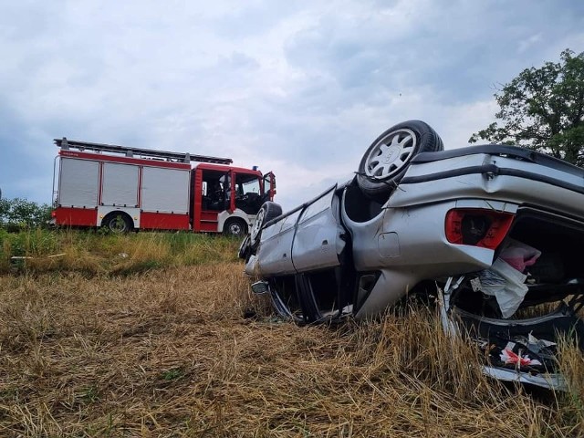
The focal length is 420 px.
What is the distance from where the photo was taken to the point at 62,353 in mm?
2529

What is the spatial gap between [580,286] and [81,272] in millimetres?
6899

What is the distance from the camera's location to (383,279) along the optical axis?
2.46 m

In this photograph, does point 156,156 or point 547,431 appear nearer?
point 547,431

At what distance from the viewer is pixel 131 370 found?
2.26m

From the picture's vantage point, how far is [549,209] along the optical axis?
6.76ft

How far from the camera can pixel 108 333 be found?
3.01 m

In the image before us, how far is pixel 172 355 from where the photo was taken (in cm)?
252

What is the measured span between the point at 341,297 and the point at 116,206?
1308 centimetres

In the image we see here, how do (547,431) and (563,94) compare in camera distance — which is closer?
(547,431)

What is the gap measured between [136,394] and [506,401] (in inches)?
64.6

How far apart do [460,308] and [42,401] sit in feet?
7.41

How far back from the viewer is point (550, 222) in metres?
2.11

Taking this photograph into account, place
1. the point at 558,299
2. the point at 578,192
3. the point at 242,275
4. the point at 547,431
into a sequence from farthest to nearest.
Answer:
1. the point at 242,275
2. the point at 558,299
3. the point at 578,192
4. the point at 547,431

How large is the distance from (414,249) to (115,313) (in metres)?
2.81

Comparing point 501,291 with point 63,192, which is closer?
point 501,291

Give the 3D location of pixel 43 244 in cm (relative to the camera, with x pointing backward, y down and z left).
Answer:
(-736, 44, 439)

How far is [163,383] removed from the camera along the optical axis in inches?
82.2

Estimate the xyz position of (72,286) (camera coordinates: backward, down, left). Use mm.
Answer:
(-5164, 843, 2722)

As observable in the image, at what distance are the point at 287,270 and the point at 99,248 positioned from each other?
21.3 feet

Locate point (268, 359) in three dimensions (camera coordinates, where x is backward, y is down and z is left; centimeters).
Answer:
(-240, 81, 13)

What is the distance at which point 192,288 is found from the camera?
5090 millimetres

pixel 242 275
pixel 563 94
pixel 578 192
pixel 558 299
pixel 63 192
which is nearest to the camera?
pixel 578 192
